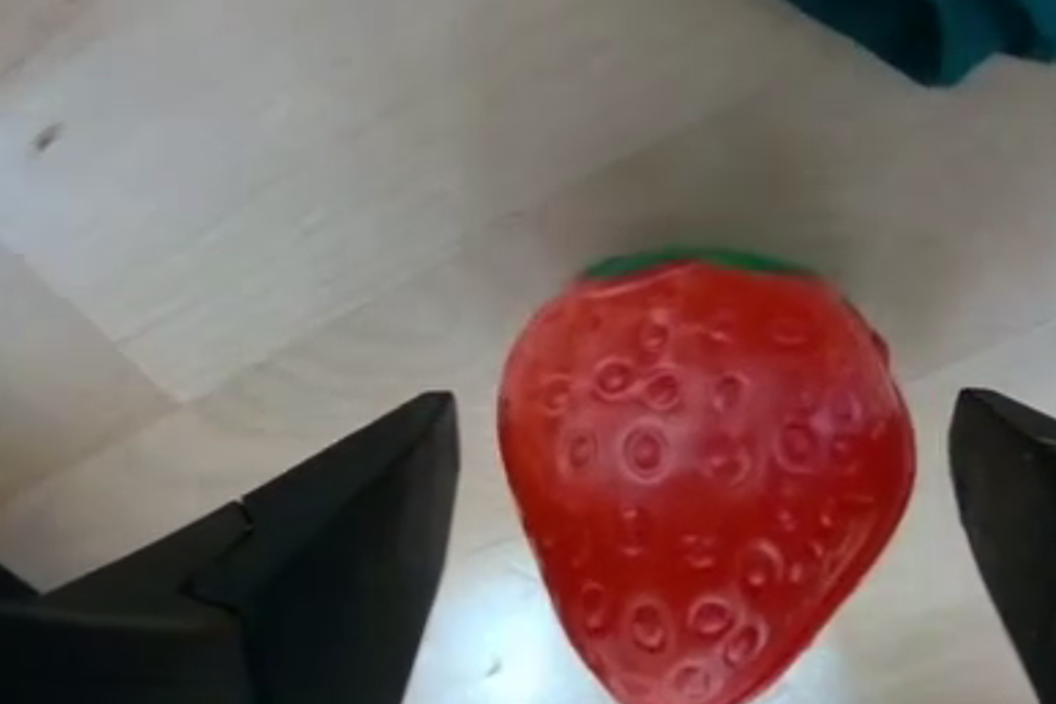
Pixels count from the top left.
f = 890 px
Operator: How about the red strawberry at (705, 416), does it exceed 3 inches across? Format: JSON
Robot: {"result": false}
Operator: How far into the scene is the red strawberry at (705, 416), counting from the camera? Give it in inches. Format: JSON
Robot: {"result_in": 3.3}
